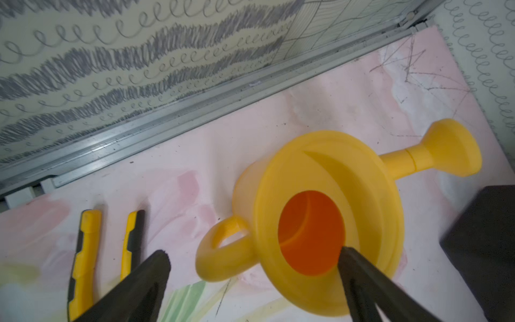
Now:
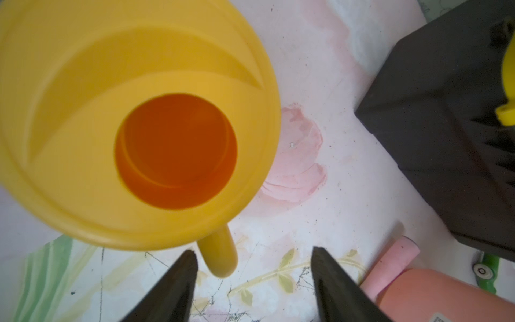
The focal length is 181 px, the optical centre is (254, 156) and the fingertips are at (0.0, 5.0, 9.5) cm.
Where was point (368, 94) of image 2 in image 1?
[455, 230]
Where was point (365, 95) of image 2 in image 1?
[451, 229]
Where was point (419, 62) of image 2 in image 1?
out of view
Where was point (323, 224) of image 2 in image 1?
out of view
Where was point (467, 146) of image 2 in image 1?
out of view
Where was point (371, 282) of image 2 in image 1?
out of view
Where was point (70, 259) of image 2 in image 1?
[197, 304]
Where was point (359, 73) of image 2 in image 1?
[446, 206]
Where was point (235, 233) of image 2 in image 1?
out of view
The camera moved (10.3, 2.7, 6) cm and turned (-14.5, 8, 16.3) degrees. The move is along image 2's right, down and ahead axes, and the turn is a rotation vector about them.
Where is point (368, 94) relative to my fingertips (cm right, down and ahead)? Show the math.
Same point in image 1: (455, 230)
Lens distortion: small
Corrected for the turn = (455, 230) rotated by (14.5, -8, -16.3) degrees = (406, 129)
Parallax in x = 406 - 368 = 38 px
Pixels from centre = 406 - 254 = 152 px
Depth = (focal length * move right - pixels from centre * move ahead) / parallax = (181 * 10.3 - 152 * 6) / 38 = (1864.3 - 912) / 38 = 952.3 / 38 = 25.1 cm
Right of the camera ≈ 15.9 cm
Down from the camera ≈ -8.2 cm
From the fingertips = (right, down, depth) - fingertips = (15.9, -8.2, 25.1) - (0.0, 5.0, 9.5) = (15.9, -13.2, 15.6) cm
If I closed now, would that point be between the fingertips? no
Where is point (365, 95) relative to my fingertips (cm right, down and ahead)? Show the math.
Same point in image 1: (451, 229)
Lens distortion: small
Corrected for the turn = (451, 229) rotated by (14.5, -8, -16.3) degrees = (403, 129)
Parallax in x = 403 - 365 = 38 px
Pixels from centre = 403 - 254 = 149 px
Depth = (focal length * move right - pixels from centre * move ahead) / parallax = (181 * 10.3 - 149 * 6) / 38 = (1864.3 - 894) / 38 = 970.3 / 38 = 25.5 cm
Right of the camera ≈ 15.8 cm
Down from the camera ≈ -8.1 cm
From the fingertips = (right, down, depth) - fingertips = (15.8, -8.1, 25.5) - (0.0, 5.0, 9.5) = (15.8, -13.1, 16.0) cm
If I closed now, would that point be between the fingertips? no
